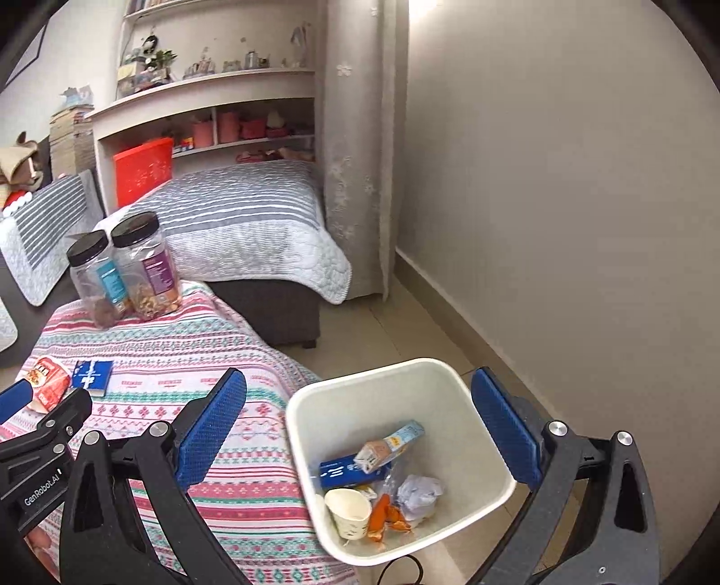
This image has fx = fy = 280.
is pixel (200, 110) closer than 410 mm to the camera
No.
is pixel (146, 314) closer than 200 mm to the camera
No.
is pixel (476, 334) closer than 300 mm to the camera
No.
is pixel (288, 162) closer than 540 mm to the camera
No.
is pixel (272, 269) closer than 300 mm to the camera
No.
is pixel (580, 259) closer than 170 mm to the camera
No.
